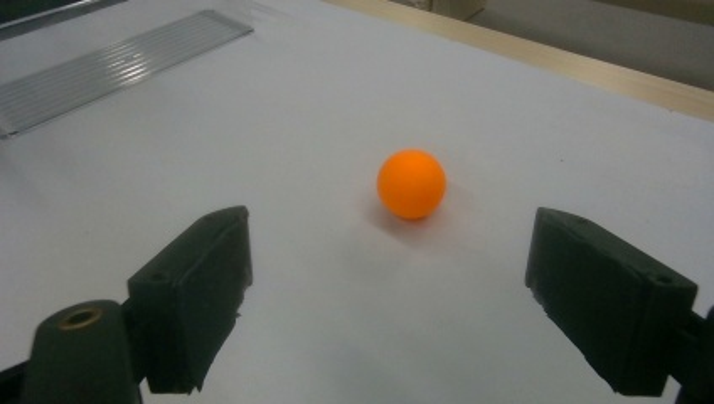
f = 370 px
camera range to the orange ball: 20.2 cm
width (the orange ball): 3.8 cm
